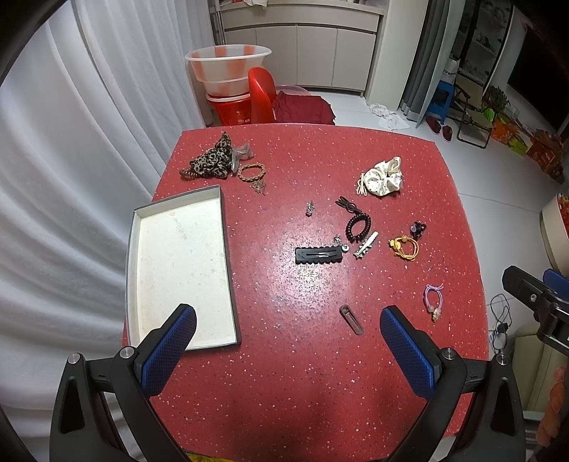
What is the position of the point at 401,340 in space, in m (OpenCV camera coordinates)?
(0.052, 0.044, 0.082)

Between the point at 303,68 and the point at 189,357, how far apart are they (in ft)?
6.094

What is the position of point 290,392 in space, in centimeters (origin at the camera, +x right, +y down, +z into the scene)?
(0.6, 23.6, 28.7)

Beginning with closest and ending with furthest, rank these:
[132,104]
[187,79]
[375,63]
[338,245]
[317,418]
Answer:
[317,418], [338,245], [132,104], [187,79], [375,63]

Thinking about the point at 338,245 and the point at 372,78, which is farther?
the point at 372,78

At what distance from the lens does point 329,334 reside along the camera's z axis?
1.065ft

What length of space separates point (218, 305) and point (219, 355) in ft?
0.284

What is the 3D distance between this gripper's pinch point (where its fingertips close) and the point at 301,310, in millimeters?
225

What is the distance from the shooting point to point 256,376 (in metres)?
0.299

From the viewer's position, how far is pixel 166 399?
27.3cm

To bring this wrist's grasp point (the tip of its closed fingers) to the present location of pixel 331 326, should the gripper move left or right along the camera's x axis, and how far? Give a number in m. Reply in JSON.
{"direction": "right", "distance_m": 0.072}

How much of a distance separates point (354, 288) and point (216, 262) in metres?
0.243

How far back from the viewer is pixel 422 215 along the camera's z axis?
1.336ft

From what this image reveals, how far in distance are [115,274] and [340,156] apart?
0.734m

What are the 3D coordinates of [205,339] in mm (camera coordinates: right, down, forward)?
(-134, 160, 321)

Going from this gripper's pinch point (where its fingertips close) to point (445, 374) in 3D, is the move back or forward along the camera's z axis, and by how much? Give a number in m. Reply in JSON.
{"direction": "back", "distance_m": 0.077}

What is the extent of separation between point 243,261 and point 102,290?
484mm

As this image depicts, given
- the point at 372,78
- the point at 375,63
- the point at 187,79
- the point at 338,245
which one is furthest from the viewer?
the point at 372,78

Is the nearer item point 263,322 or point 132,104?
point 263,322

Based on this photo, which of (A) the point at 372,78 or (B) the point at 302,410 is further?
(A) the point at 372,78

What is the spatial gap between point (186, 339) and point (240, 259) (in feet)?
0.943

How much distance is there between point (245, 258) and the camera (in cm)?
37.9

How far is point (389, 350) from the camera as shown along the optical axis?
307mm

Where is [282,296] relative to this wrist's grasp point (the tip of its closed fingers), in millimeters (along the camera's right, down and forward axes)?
(-7, 52, 221)

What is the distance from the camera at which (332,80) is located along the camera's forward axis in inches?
54.84

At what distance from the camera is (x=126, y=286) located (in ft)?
1.108

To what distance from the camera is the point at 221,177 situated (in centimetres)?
44.8
